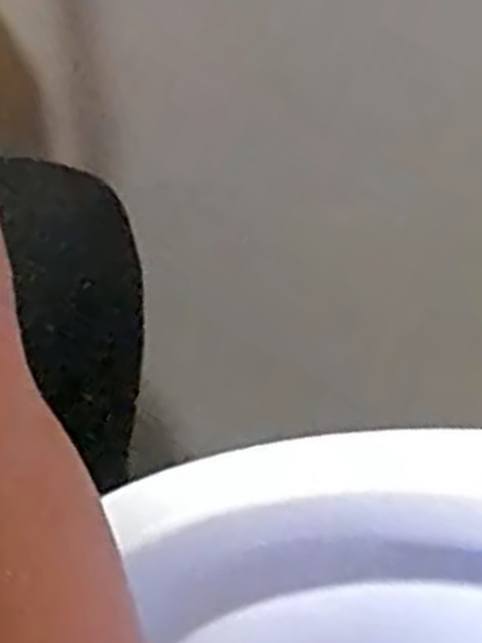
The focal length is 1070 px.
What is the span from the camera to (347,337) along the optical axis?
0.987 m

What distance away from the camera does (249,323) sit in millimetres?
1008

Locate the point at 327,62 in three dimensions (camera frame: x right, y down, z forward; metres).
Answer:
(0.072, -0.216, 0.879)

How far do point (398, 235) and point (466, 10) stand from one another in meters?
0.205

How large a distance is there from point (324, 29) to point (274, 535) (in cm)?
44.1

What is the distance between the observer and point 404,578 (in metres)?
0.650

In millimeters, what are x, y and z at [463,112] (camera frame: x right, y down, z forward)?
(177, -166, 841)

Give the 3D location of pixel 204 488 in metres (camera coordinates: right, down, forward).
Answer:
(-0.021, 0.097, 0.638)

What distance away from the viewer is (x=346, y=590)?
67.0 centimetres

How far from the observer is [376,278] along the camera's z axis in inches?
37.43

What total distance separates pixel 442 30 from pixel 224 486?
1.353 feet

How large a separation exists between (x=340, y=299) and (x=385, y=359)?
0.226ft

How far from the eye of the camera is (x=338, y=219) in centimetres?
93.4

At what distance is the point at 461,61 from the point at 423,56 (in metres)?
0.038

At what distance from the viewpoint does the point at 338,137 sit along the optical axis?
900mm

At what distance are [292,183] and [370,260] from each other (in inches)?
3.80

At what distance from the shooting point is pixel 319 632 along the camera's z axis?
0.665 metres

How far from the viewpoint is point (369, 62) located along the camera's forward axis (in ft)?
2.875
